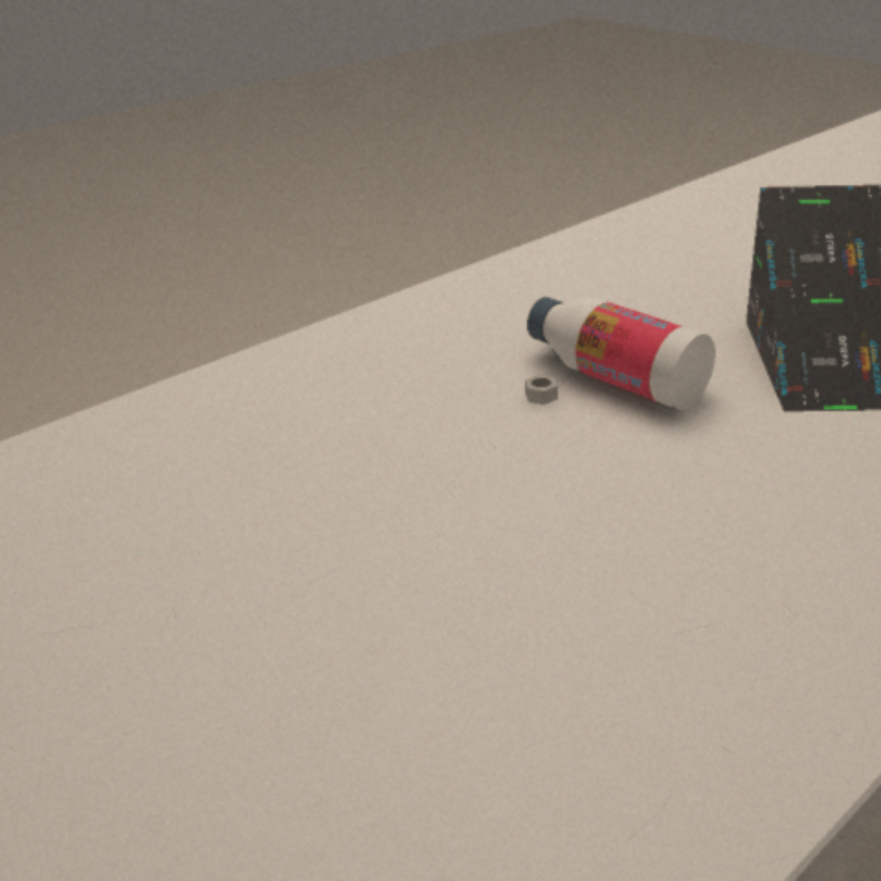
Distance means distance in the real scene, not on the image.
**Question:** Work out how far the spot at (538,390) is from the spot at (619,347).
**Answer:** about 57 mm

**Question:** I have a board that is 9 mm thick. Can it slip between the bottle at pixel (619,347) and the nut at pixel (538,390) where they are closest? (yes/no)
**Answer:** yes

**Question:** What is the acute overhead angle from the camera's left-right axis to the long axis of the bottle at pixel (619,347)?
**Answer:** about 45°

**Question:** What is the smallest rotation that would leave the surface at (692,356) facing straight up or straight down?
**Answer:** about 89°

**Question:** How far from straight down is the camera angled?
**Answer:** about 58°

